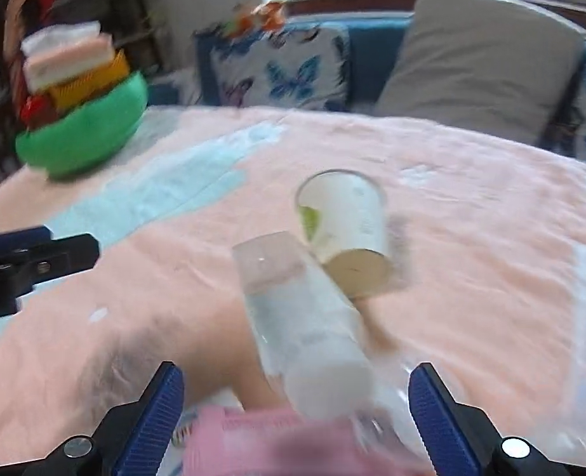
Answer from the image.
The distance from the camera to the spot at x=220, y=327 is twenty-nine centimetres.
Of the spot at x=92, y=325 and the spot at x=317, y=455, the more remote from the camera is the spot at x=92, y=325.
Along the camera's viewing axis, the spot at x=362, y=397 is sixteen centimetres out.
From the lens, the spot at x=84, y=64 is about fifty-six centimetres away.
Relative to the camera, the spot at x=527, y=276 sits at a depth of twenty-seven centimetres.
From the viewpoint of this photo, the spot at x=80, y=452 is seven centimetres away.
